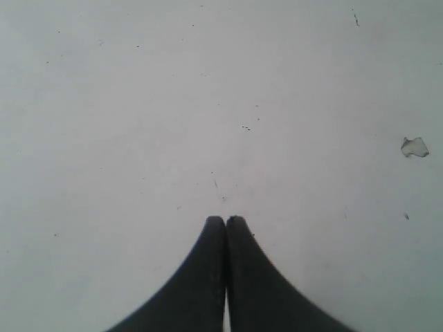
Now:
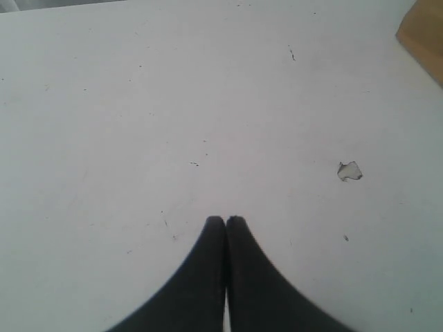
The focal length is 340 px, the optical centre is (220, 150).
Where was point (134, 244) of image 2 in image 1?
[184, 201]
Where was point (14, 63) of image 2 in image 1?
[70, 17]
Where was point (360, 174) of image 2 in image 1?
[427, 152]
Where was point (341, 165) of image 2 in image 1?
[406, 141]
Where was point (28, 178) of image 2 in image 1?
[83, 130]
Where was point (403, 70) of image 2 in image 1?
out of view
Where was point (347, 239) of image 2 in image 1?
[407, 218]
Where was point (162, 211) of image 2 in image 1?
[212, 172]
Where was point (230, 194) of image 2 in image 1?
[282, 161]
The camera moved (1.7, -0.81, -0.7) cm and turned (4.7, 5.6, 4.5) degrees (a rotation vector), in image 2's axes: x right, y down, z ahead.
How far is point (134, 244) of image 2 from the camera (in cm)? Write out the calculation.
In image 1: (184, 201)
Lens distortion: small
Corrected for the turn = (184, 201) rotated by (-4.7, -5.6, -4.5) degrees = (154, 235)
Shift in x = 154 - 134 = 20 px
Pixels from centre = 154 - 220 = -66 px
Depth = (focal length * move right - pixels from centre * move ahead) / shift = (340 * 1.7 - (-66) * (-0.7)) / 20 = (578 - 46.2) / 20 = 531.8 / 20 = 26.6 cm
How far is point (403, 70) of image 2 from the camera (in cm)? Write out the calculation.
In image 1: out of view, so can't triangulate
Depth: about 40.5 cm
